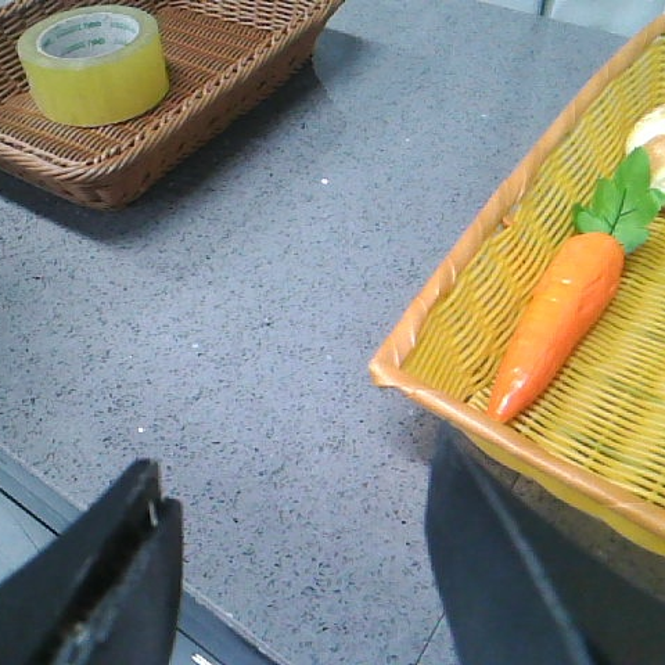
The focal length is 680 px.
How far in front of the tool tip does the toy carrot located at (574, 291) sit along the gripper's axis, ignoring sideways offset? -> 25.4 centimeters ahead.
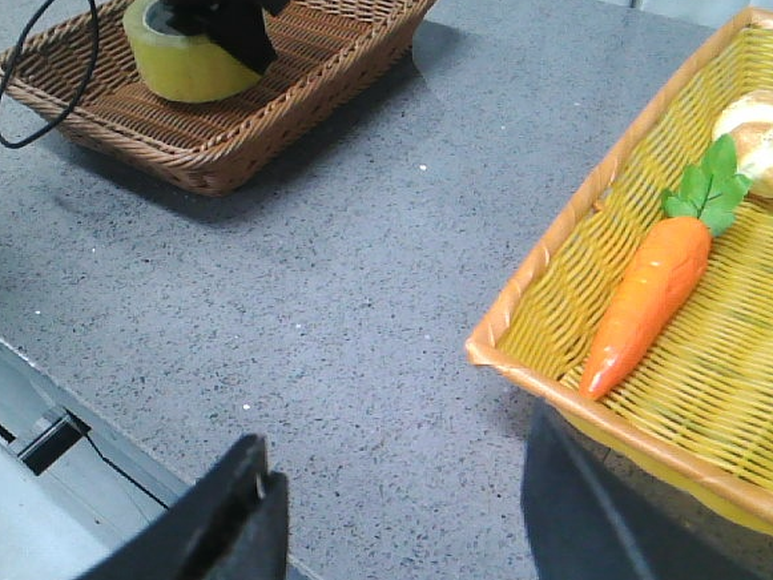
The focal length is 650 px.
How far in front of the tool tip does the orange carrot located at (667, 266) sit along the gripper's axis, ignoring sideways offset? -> 25.7 centimeters ahead.
